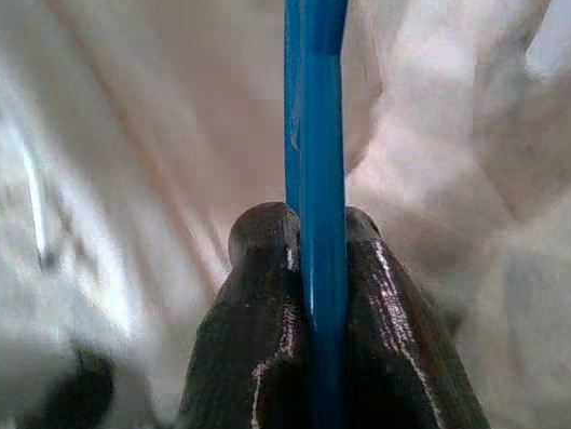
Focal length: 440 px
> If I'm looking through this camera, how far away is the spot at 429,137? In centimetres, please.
It's about 78.0 centimetres away.
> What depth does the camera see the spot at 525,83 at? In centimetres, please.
Around 76.5 centimetres.
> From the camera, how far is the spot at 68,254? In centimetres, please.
Roughly 89.2 centimetres.
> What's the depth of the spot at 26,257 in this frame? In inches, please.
36.6 inches or so.
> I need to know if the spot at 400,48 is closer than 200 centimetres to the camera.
Yes
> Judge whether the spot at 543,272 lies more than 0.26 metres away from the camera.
Yes
